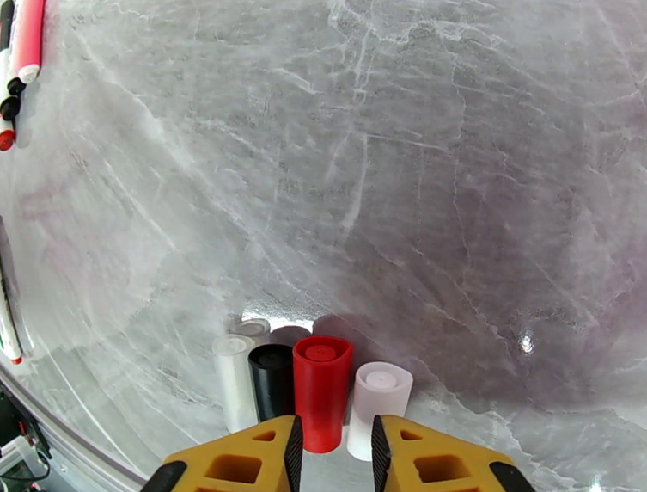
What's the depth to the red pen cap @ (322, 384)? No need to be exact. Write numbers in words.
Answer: Four inches.
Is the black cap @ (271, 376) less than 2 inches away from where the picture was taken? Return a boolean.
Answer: False
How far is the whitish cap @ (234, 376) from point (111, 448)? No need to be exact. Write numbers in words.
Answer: Seven inches.
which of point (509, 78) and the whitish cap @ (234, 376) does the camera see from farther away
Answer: The whitish cap @ (234, 376).
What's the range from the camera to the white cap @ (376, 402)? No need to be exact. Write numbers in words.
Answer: Four inches.
